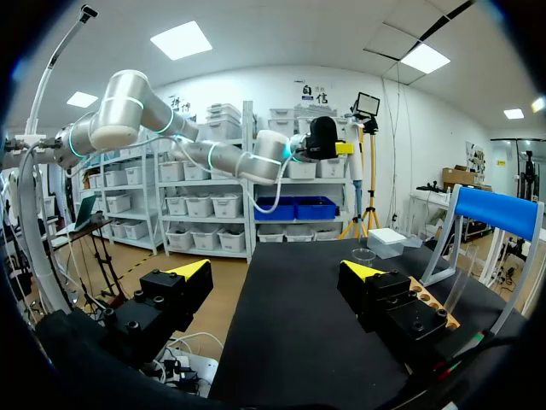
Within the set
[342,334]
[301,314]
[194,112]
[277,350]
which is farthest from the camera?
[194,112]

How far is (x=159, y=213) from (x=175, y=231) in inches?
13.89

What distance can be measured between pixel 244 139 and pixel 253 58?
132.4 centimetres

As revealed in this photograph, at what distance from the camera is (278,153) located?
1.828 ft

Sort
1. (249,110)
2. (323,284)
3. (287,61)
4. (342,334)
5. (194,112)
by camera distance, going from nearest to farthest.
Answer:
(342,334) → (323,284) → (249,110) → (287,61) → (194,112)

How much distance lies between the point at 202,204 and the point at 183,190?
28.26 inches

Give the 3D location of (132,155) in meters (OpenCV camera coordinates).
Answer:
(-2.018, -0.619, 1.873)

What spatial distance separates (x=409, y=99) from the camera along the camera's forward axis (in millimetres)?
2070

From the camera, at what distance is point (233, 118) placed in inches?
73.70

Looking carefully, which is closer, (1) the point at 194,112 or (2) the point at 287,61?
(2) the point at 287,61

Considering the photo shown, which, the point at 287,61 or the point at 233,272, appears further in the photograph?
the point at 287,61

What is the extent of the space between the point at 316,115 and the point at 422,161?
1.972m

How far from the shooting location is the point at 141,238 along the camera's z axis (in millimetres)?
2158

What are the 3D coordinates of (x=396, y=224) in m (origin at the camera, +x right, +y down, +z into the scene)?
(1.901, 0.396, 2.385)

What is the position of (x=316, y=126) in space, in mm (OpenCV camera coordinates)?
(100, -183, 423)

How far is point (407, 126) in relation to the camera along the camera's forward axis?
2.154 m

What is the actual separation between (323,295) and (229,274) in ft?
5.180

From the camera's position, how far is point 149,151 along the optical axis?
76.56 inches

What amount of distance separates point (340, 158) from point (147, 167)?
246.8 cm

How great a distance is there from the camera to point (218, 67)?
200.8 centimetres

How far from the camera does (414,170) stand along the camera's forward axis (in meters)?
2.254

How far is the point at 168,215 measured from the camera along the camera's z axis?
199.6 cm

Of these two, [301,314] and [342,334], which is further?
[301,314]
